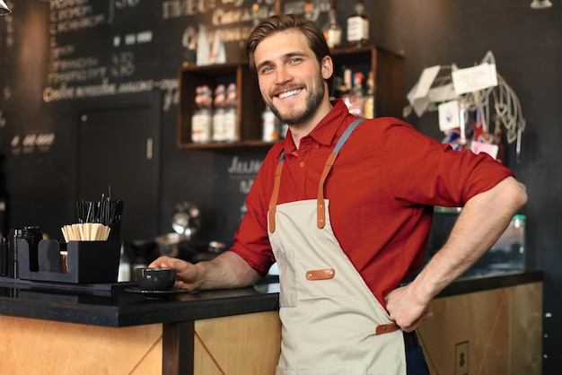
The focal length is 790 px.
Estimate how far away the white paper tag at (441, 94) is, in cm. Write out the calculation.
Endpoints: (428, 98), (454, 90)
Real span ≈ 13.7 cm
Span in pixels = √((454 − 428)² + (98 − 90)²) = 27 px
Distance from the camera = focal length × real span ÷ span in pixels = 790 × 13.7 ÷ 27 = 400.9 cm
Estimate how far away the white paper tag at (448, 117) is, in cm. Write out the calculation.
Endpoints: (449, 101), (448, 131)
Real span ≈ 14.2 cm
Span in pixels = √((449 − 448)² + (131 − 101)²) = 30 px
Distance from the camera = focal length × real span ÷ span in pixels = 790 × 14.2 ÷ 30 = 373.9 cm
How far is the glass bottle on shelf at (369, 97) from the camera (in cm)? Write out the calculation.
Endpoints: (369, 71), (368, 118)
Real span ≈ 23.6 cm
Span in pixels = √((369 − 368)² + (118 − 71)²) = 47 px
Distance from the camera = focal length × real span ÷ span in pixels = 790 × 23.6 ÷ 47 = 396.7 cm
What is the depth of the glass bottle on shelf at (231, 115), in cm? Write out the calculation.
Endpoints: (231, 82), (231, 141)
Real span ≈ 34.0 cm
Span in pixels = 141 − 82 = 59 px
Distance from the camera = focal length × real span ÷ span in pixels = 790 × 34.0 ÷ 59 = 455.3 cm
